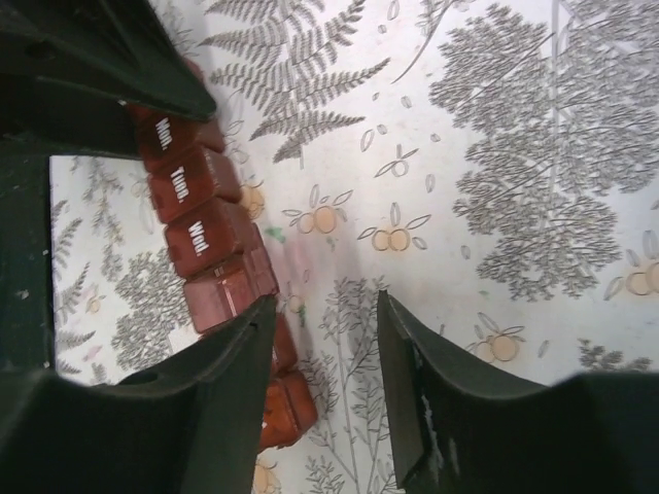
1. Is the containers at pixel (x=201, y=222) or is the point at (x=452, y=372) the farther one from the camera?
containers at pixel (x=201, y=222)
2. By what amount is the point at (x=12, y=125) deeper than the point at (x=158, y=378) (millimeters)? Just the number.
95
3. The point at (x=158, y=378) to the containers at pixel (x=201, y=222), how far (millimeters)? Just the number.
126
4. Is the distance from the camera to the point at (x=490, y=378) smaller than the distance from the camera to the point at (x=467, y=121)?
yes
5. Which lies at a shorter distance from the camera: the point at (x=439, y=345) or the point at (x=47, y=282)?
point at (x=439, y=345)
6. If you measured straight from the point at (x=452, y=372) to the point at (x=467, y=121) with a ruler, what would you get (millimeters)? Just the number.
123
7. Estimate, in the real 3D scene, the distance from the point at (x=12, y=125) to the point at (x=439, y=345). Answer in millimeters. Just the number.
191
